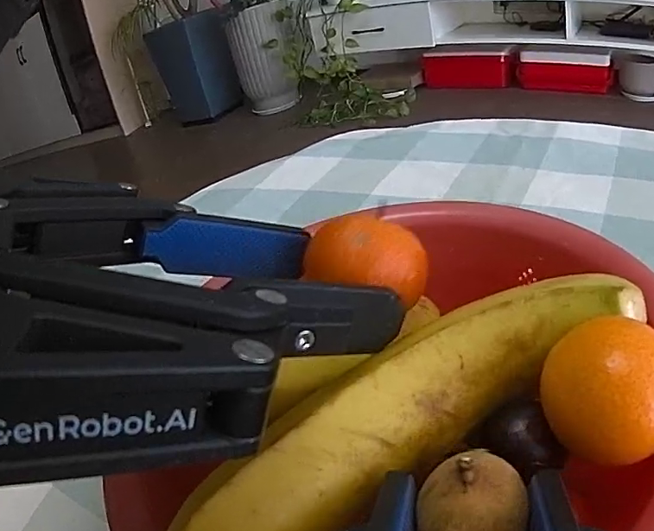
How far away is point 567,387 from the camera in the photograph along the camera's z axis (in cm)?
11.5

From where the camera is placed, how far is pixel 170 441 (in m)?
0.074

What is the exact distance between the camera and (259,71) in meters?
2.154

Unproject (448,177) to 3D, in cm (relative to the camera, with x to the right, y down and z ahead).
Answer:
(8.3, -6.3, 36.3)

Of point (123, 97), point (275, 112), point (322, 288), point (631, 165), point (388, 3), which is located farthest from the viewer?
point (123, 97)

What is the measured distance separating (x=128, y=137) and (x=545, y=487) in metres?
3.061

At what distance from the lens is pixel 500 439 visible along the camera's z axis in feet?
0.424

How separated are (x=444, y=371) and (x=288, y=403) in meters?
0.043

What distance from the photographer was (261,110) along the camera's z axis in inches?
90.69

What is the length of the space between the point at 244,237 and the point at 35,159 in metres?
3.913

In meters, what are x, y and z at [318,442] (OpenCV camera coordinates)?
(-0.003, 0.039, 0.114)

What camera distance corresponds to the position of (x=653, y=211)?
27.3 cm

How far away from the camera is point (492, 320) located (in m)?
0.136

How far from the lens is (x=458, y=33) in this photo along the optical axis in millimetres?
1862

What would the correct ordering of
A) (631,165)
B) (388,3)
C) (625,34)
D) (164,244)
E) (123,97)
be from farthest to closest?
1. (123,97)
2. (388,3)
3. (625,34)
4. (631,165)
5. (164,244)

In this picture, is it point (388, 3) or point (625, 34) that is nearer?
point (625, 34)

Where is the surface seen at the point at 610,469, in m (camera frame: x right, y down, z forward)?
(0.072, 0.053, 0.116)

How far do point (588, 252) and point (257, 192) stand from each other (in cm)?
29.3

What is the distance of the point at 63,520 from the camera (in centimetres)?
20.9

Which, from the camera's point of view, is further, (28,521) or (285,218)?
(285,218)

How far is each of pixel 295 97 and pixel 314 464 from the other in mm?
2293

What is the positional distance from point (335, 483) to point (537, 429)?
56 millimetres

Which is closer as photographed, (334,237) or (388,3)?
(334,237)
